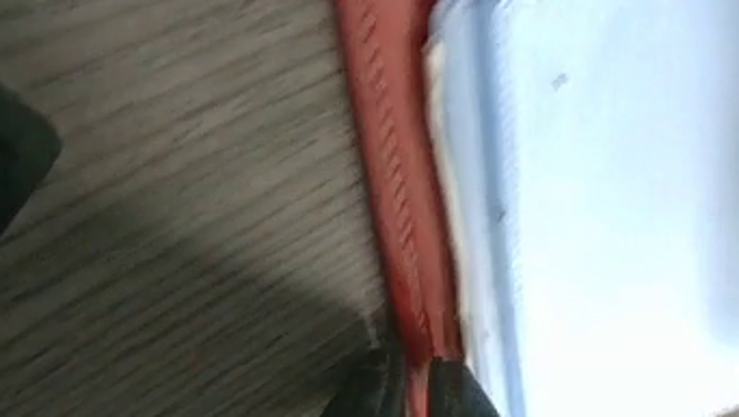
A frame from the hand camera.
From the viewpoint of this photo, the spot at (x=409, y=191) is 13.5 centimetres away.
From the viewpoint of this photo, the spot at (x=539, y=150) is 13.7 centimetres away.
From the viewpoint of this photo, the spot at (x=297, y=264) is 13.0 centimetres away.
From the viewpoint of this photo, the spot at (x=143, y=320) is 11.6 centimetres away.
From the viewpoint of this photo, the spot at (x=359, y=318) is 14.3 centimetres away.
